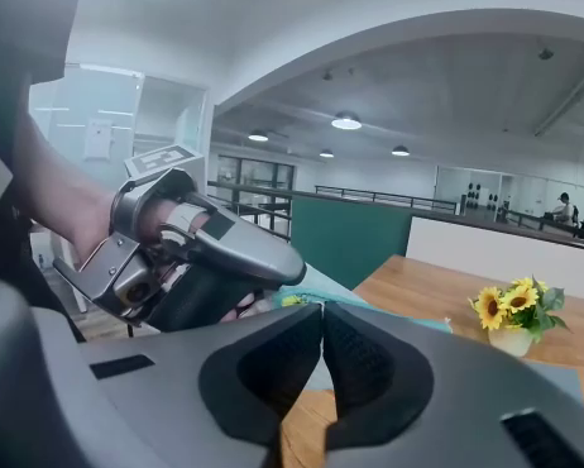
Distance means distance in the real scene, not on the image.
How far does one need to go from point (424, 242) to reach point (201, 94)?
3.306 metres

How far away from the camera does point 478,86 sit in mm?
1803

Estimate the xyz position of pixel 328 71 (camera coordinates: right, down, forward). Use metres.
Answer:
(0.547, -2.869, 2.636)

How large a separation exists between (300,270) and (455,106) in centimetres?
498.1

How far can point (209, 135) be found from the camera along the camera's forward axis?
2.631 meters

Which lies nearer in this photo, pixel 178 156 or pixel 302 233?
pixel 178 156

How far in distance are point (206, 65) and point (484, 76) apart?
4.507 m

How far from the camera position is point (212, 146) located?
4.491 m

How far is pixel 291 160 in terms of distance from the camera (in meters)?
5.435

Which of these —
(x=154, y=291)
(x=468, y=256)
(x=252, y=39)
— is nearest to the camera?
(x=154, y=291)

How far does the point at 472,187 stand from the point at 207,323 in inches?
263.24

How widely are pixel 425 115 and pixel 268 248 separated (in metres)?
5.061

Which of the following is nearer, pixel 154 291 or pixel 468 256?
pixel 154 291

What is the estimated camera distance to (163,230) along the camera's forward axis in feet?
0.431

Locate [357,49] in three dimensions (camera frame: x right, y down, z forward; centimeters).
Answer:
(44.6, -139.1, 100.2)

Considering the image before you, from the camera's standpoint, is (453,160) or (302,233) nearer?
(302,233)

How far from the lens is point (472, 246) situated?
1.930ft

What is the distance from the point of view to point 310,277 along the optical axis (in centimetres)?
15.0

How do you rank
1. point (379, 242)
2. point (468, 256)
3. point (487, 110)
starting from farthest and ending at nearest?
point (487, 110)
point (379, 242)
point (468, 256)

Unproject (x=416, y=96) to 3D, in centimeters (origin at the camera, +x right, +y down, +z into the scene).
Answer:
(245.1, -274.7, 274.0)

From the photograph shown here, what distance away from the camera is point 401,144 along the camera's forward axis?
4.215 meters

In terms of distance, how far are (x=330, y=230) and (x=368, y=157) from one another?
477.4 centimetres

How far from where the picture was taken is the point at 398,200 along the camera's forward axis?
4.935m
